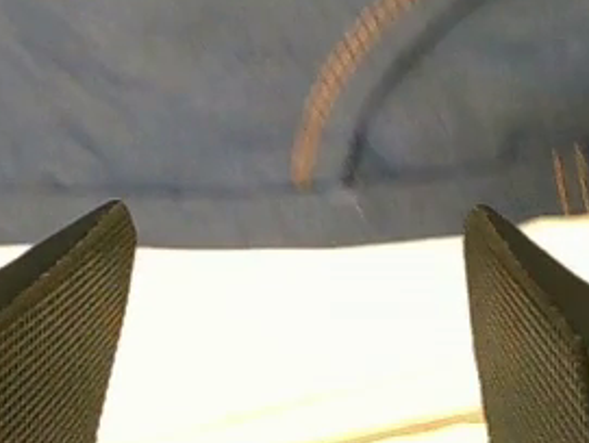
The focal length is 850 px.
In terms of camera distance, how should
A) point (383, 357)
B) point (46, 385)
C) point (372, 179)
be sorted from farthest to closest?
1. point (383, 357)
2. point (372, 179)
3. point (46, 385)

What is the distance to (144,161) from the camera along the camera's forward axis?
12.08 inches

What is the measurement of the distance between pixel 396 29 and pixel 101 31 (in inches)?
4.00

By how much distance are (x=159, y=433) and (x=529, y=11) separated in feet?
0.80

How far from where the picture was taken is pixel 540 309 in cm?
9.8

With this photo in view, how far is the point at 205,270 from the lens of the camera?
13.05 inches

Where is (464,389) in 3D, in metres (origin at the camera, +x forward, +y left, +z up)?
(0.326, -0.064, -0.063)

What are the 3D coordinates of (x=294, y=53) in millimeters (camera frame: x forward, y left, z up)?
(266, 0, 54)

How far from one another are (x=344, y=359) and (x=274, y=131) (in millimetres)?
100

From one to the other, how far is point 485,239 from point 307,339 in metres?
0.21

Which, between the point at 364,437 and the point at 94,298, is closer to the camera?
the point at 94,298

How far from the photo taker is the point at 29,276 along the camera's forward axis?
0.11 metres

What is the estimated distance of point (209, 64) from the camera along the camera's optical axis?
278mm

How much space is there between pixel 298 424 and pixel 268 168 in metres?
0.12

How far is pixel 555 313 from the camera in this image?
0.10 metres

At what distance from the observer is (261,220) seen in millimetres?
303

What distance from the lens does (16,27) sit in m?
0.29

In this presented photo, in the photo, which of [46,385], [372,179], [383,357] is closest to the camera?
[46,385]

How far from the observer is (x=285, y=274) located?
32.1cm

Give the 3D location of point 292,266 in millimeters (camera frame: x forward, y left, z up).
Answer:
(319, 0, -16)

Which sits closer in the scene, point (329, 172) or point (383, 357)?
point (329, 172)

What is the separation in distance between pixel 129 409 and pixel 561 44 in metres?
0.24

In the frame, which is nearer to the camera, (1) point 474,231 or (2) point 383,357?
(1) point 474,231
